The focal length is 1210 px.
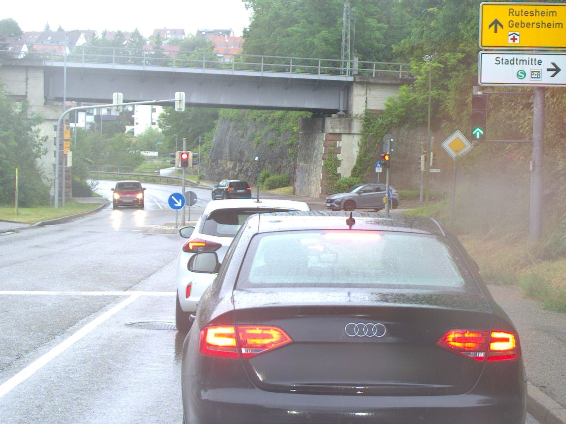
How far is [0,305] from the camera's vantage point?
1594 cm

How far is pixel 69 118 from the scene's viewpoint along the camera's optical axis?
7697cm

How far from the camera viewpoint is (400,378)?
552cm

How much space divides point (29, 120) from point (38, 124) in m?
0.82

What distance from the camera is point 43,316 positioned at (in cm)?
1462

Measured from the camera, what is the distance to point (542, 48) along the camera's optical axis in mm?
21046

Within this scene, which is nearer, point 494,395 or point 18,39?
point 494,395

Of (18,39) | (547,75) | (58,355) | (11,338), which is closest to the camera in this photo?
(58,355)

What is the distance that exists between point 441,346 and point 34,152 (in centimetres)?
6272

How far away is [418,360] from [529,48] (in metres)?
16.4

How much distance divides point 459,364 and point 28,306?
11.0 m

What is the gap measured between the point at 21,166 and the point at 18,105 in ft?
16.5

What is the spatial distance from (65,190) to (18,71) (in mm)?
8022

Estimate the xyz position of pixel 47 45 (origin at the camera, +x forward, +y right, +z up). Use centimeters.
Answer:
(7609, -1475, 1041)

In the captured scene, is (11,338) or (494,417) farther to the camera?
(11,338)

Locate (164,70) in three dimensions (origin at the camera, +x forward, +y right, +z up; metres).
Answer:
(78.65, -7.69, 9.11)

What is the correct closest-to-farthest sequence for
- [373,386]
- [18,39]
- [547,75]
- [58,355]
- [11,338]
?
[373,386]
[58,355]
[11,338]
[547,75]
[18,39]

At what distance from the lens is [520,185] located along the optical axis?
87.5 ft

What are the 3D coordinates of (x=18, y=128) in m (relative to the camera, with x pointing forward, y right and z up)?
(66.33, -14.45, 4.53)

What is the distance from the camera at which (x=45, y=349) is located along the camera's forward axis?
451 inches

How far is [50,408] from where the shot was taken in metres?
8.46

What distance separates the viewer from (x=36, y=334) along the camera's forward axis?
12696 millimetres

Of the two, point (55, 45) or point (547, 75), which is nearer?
point (547, 75)
